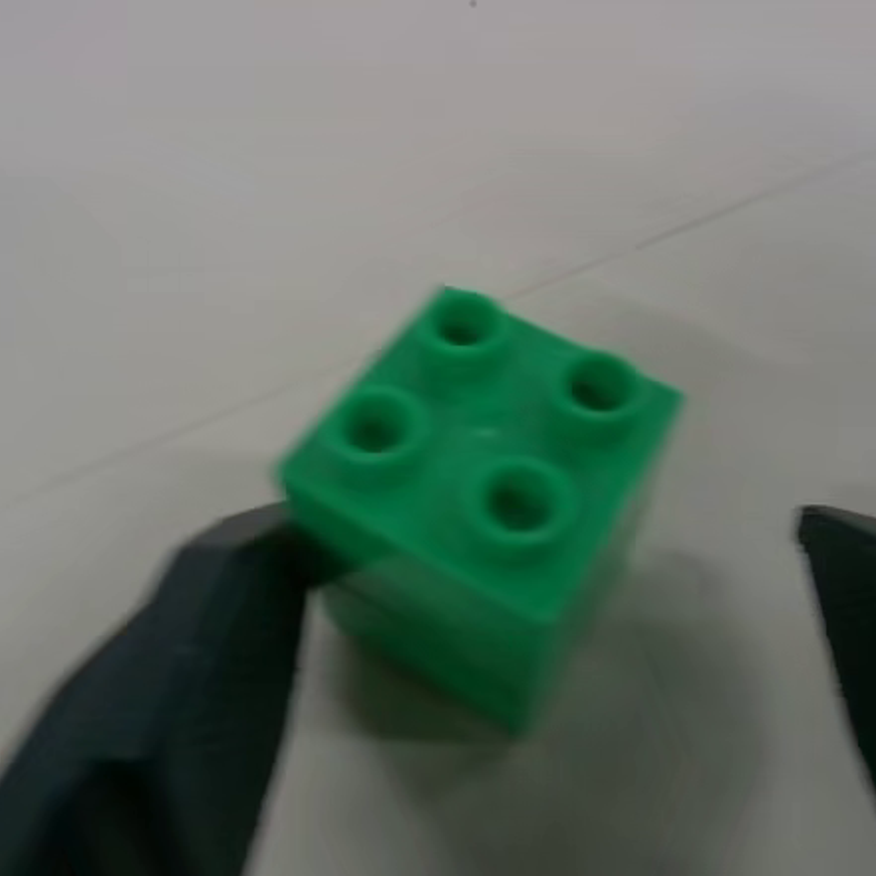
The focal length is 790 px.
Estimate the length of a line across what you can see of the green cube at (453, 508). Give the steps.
Actual size: about 4.5 cm
Edges: (374, 647), (553, 335)
Size in the image = sqrt((553 - 374)^2 + (647 - 335)^2) = 360 px
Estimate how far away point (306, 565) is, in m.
0.10
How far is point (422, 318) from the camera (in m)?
0.09
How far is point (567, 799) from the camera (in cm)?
9.6
